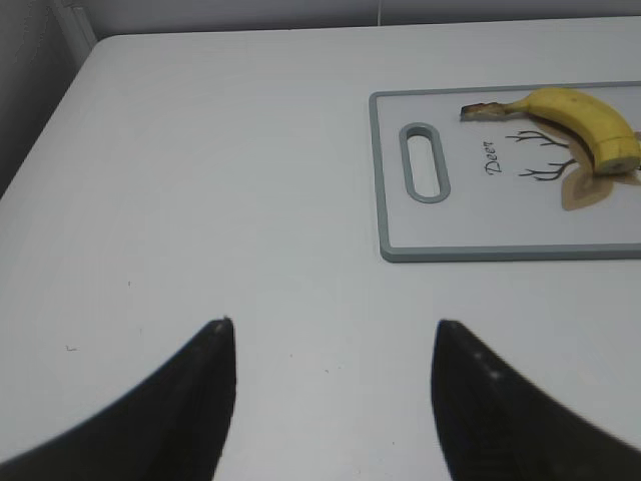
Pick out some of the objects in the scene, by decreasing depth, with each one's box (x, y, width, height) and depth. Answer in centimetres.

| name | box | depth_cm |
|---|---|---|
| gray cutting board | [370, 82, 271, 180] | 44.2 |
| yellow banana | [461, 87, 180, 87] | 43.0 |

